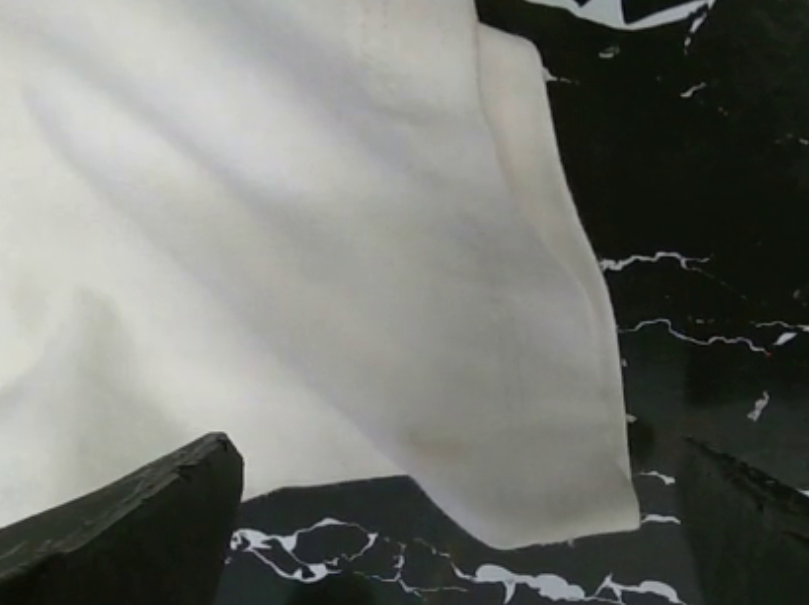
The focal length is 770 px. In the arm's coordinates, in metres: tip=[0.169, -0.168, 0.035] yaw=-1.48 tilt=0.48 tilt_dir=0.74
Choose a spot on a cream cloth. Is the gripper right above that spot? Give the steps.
Cream cloth: at (194, 162)
Spot straight below the gripper: (495, 389)
Error right in the image: about -0.070 m
Error up in the image: about 0.045 m
Image right, in the arm's axes = (cos(yaw), sin(yaw)) = (cos(-1.48), sin(-1.48)) = (0.091, -0.996)
Image up, in the arm's axes = (-sin(yaw), cos(yaw)) = (0.996, 0.091)
Move = error right * image right + error up * image up = -0.070 * (0.091, -0.996) + 0.045 * (0.996, 0.091) = (0.038, 0.074) m
New position = tip + move = (0.169, -0.168) + (0.038, 0.074) = (0.207, -0.094) m
Length of the move = sqrt(0.038^2 + 0.074^2) = 0.083 m
Lined up (within 0.02 m)? 0.083 >= 0.02, so no
